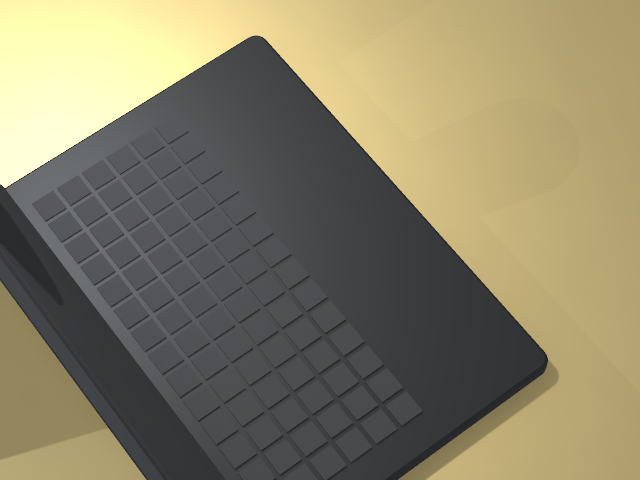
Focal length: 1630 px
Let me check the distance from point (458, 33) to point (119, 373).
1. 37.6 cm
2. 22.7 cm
1
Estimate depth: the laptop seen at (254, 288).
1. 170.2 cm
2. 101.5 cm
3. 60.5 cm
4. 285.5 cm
2
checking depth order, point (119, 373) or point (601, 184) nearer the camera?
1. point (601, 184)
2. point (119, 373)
2
